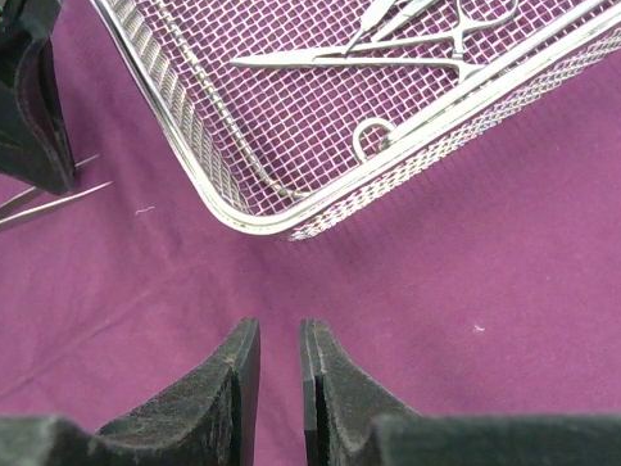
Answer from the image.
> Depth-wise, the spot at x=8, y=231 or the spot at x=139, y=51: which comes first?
The spot at x=139, y=51
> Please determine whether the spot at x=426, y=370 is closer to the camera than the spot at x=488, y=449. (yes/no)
No
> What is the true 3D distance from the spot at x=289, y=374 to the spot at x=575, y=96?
Around 188 mm
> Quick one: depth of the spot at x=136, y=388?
Around 249 mm
